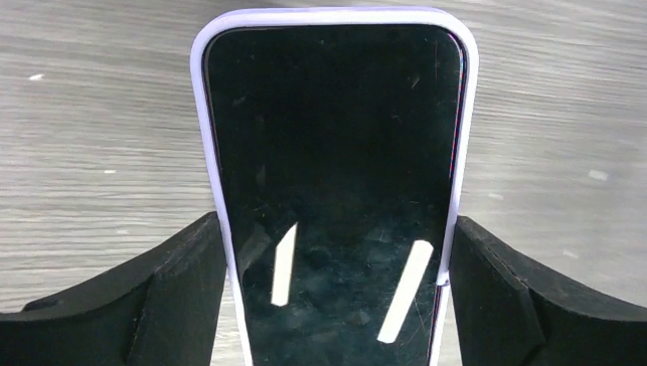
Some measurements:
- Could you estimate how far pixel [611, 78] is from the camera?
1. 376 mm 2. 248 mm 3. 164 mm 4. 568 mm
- 2. 248 mm
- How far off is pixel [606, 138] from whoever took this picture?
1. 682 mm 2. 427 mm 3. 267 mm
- 3. 267 mm
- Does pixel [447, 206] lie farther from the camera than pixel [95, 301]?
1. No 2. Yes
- 2. Yes
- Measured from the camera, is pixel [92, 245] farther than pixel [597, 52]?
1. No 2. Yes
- 1. No
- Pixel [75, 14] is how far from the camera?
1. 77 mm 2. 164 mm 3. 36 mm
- 2. 164 mm
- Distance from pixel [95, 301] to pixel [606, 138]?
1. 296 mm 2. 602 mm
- 1. 296 mm
